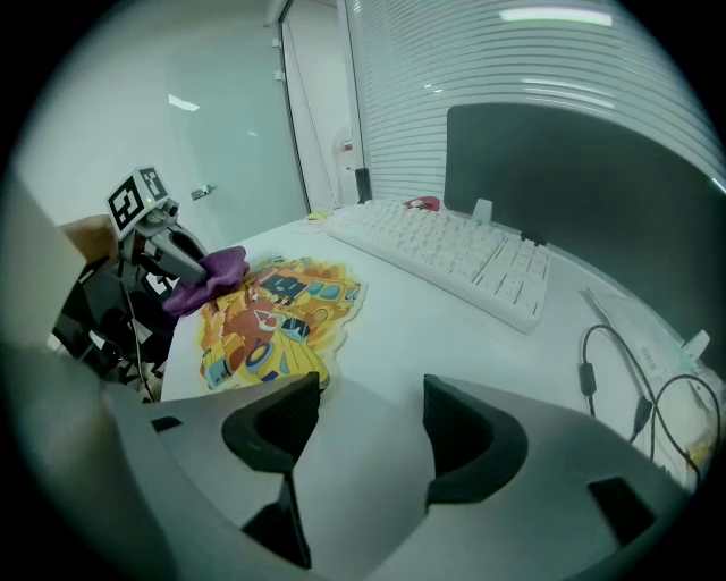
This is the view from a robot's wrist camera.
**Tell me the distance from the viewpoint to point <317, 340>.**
141 mm

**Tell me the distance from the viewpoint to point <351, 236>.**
269 mm

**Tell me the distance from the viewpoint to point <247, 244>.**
386 mm

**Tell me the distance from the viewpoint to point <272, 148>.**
1012 mm

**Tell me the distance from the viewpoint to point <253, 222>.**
1241 mm

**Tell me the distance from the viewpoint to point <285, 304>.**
182 mm

